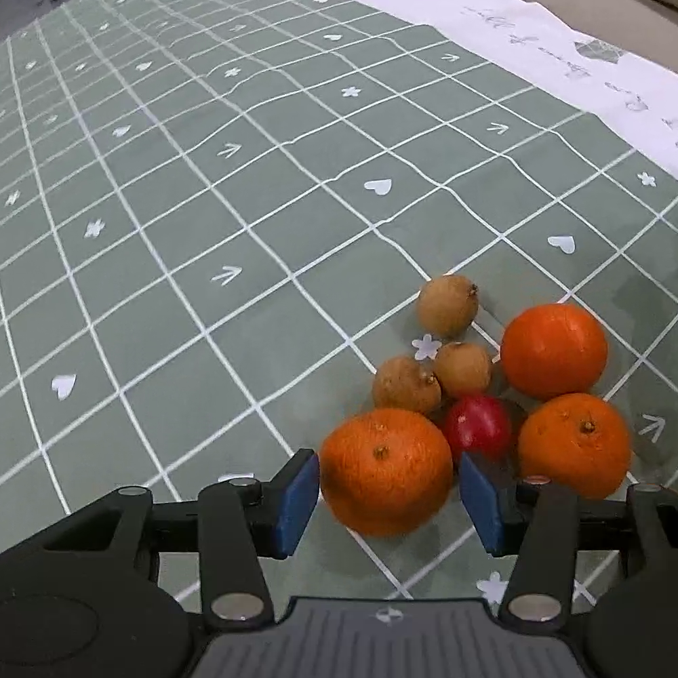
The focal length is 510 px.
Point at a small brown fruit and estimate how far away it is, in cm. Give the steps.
Pixel: (447, 304)
Opposite edges: (416, 305), (478, 305)
Span in the image = 478 - 416 = 62 px
Real span: about 2.6 cm
Depth = focal length * real span / span in the image = 510 * 2.6 / 62 = 21.4 cm
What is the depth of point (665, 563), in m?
0.062
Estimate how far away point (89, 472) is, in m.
0.189
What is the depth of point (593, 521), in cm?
9.1
